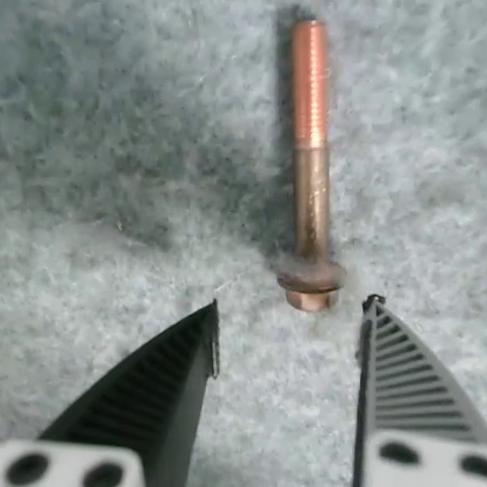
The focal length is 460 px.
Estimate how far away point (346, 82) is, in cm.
11.7
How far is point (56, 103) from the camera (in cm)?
12.4
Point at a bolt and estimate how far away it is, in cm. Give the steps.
Location: (311, 161)
Endpoints: (311, 20), (311, 310)
Apparent size = 310 - 20 = 290 px
Physical size: about 7.5 cm
Depth = focal length * physical size / apparent size = 460 * 7.5 / 290 = 11.9 cm
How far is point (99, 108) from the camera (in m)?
0.124
